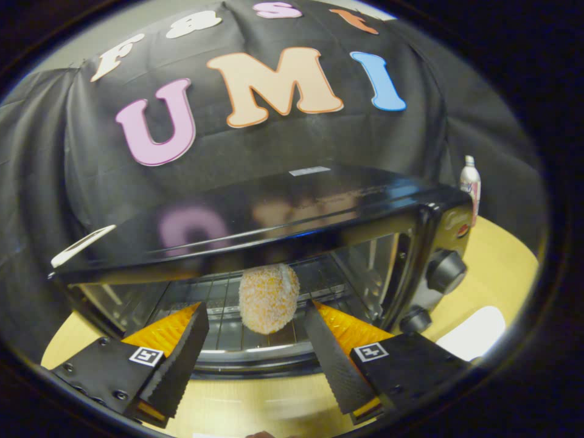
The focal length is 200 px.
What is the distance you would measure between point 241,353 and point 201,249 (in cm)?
17.5

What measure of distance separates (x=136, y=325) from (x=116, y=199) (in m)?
0.642

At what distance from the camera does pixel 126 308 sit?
128 mm

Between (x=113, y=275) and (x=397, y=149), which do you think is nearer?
(x=113, y=275)

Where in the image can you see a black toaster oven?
(290, 213)

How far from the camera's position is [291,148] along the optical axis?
1.795 feet

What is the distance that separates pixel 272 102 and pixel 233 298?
0.563 m

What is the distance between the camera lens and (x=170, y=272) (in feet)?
0.258

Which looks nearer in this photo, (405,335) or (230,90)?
(405,335)

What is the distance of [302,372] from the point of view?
146 mm

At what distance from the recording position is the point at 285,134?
0.528 m

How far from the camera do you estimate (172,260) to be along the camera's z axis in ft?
0.253

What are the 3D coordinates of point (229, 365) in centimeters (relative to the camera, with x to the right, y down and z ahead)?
(-5.8, 18.0, 14.9)

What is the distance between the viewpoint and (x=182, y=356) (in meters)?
0.064

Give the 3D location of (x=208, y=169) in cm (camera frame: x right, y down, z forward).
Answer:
(-24.1, -17.3, 53.8)

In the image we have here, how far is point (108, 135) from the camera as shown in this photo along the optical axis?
41.7 cm

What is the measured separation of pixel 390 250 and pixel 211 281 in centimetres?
26.8

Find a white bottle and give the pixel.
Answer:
[469, 186]

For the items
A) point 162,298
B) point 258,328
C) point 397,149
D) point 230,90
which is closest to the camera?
point 258,328

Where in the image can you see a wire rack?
[224,298]
